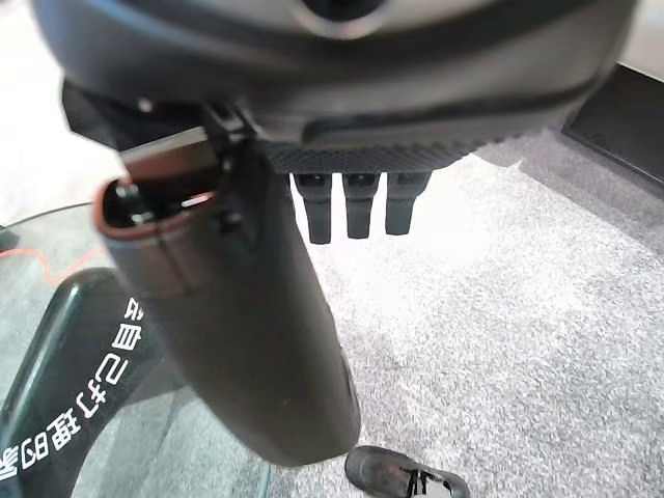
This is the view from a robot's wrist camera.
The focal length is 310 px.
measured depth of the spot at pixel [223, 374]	7.5 cm
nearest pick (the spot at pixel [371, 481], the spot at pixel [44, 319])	the spot at pixel [44, 319]
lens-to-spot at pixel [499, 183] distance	70.8 cm
